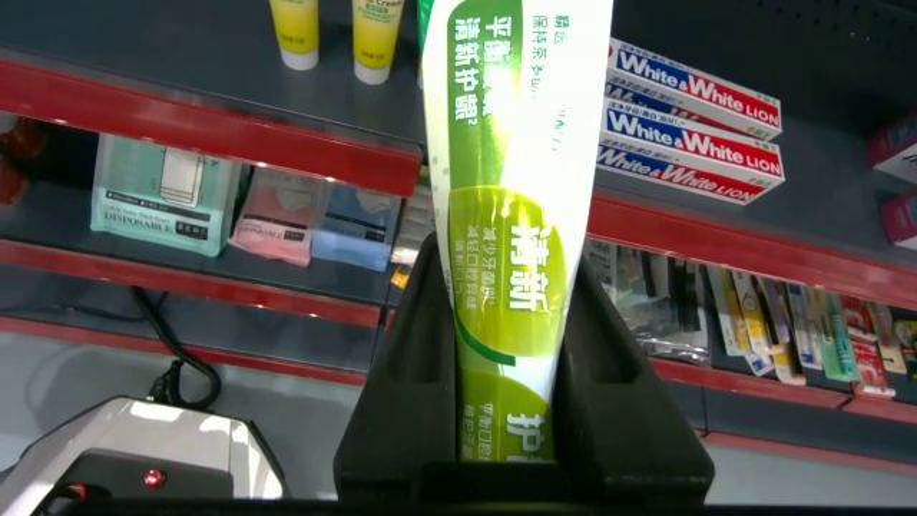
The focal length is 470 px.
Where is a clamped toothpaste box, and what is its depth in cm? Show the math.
Location: (664, 149)
Edge pixels: (682, 188), (699, 124)
Size in the image = sqrt((699 - 682)^2 + (188 - 124)^2) = 66 px
Actual size ≈ 5.2 cm
Distance = focal length * actual size / size in the image = 470 * 5.2 / 66 = 37.0 cm
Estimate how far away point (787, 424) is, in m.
1.236
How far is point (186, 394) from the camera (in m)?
1.099
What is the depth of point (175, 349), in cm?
102.4
